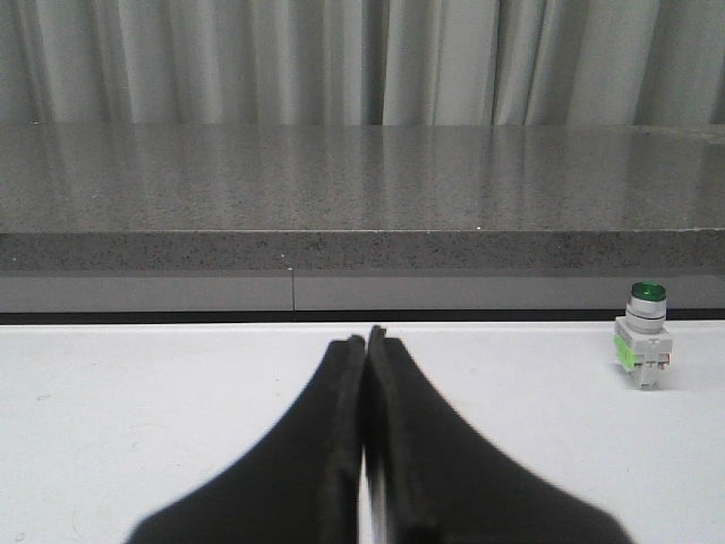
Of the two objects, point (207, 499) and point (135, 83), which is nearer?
point (207, 499)

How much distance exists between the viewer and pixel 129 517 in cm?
32.9

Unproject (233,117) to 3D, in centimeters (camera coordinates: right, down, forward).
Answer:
(-26.2, -26.2, 112.8)

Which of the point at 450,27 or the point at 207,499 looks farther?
the point at 450,27

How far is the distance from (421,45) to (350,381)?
1.077m

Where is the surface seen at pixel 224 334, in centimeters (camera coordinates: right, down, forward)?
(-13.1, 8.3, 52.5)

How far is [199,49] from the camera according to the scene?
42.07 inches

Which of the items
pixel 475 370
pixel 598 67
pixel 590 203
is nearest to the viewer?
pixel 475 370

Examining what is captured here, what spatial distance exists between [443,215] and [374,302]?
0.110 meters

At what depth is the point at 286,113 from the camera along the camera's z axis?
112.2 centimetres

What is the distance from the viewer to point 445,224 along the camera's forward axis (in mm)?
528

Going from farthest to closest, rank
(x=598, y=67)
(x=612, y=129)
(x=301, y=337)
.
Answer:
(x=598, y=67) > (x=612, y=129) > (x=301, y=337)

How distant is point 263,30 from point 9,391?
2.694ft

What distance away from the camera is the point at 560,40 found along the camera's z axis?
1077 mm

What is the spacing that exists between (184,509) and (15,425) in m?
0.427

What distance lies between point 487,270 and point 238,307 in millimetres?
247

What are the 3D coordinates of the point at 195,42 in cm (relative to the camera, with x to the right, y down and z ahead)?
(-32.0, -38.9, 106.6)

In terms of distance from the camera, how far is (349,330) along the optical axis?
1.748ft

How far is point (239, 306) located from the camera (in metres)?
0.553

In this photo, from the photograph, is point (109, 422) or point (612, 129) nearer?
point (109, 422)

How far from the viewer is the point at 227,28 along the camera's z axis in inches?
41.86

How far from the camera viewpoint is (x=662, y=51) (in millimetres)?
1140

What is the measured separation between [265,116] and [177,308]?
668mm
